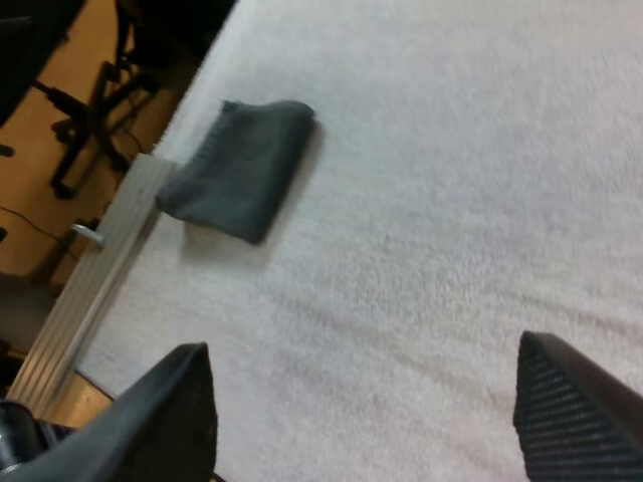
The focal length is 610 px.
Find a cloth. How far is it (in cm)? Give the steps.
Pixel: (231, 188)
Edge pixels: (207, 225), (262, 106)
Span in the image = √((262 − 207)² + (225 − 106)²) = 131 px
True span ≈ 13.6 cm
Depth = focal length × true span / span in the image = 610 × 13.6 / 131 = 63.3 cm
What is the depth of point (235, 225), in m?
0.575
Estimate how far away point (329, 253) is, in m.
0.531
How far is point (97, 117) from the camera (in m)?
2.587
